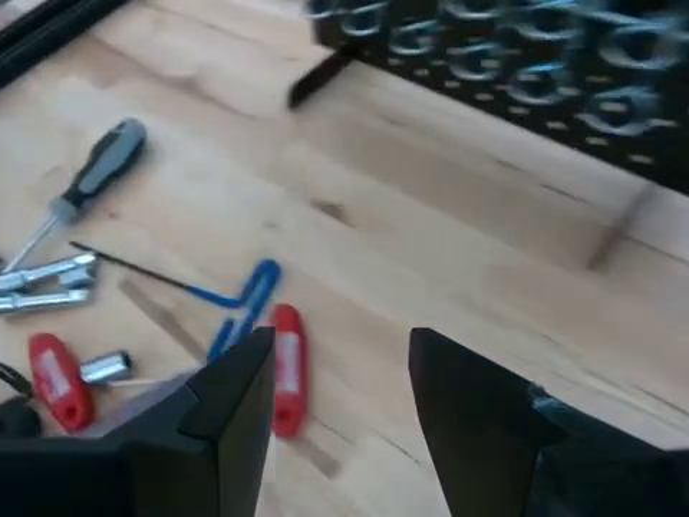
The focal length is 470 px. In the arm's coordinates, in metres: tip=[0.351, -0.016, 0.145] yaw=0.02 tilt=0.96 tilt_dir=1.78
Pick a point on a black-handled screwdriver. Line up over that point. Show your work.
Black-handled screwdriver: at (118, 148)
Where the gripper would land: (401, 458)
Error right in the picture ≈ -0.196 m
Error up in the picture ≈ 0.236 m
Picture right, in the arm's axes = (cos(yaw), sin(yaw)) = (cos(0.02), sin(0.02)) = (1.000, 0.020)
Picture up, in the arm's axes = (-sin(yaw), cos(yaw)) = (-0.020, 1.000)
Move = error right * picture right + error up * picture up = -0.196 * (1.000, 0.020) + 0.236 * (-0.020, 1.000) = (-0.201, 0.232) m
New position = tip + move = (0.351, -0.016) + (-0.201, 0.232) = (0.150, 0.216) m
Length of the move = sqrt((-0.201)^2 + 0.232^2) = 0.307 m
Lined up to begin with (within 0.02 m)? 0.307 >= 0.02, so no
